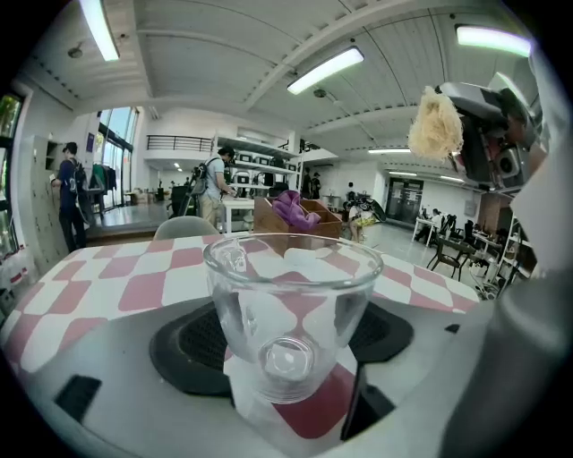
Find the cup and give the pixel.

(291, 303)

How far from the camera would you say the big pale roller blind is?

There isn't a big pale roller blind in this view.

